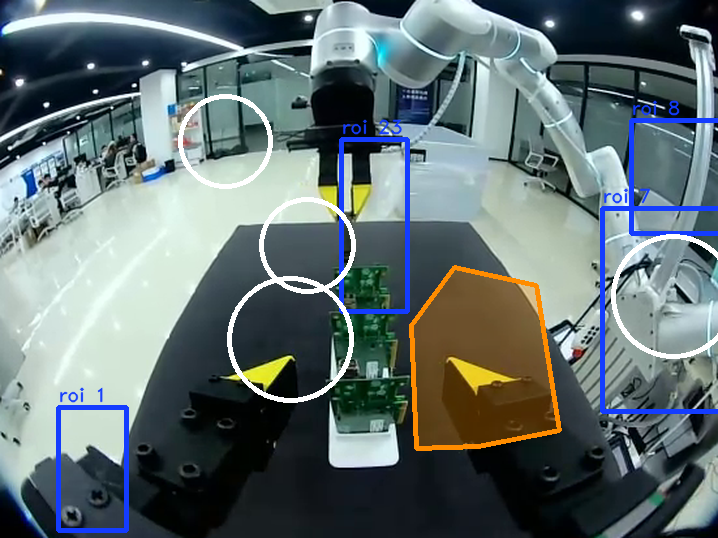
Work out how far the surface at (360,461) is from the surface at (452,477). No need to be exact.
around 0.1 m
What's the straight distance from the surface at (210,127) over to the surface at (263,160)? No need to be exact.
around 1.8 m
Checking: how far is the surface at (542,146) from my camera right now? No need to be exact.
around 3.7 m
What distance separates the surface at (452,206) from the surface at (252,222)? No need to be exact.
around 2.0 m
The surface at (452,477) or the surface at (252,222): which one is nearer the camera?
the surface at (452,477)
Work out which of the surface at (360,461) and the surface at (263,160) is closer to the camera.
the surface at (360,461)
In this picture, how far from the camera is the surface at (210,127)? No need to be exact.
around 4.7 m
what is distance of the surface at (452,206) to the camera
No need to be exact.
around 2.5 m
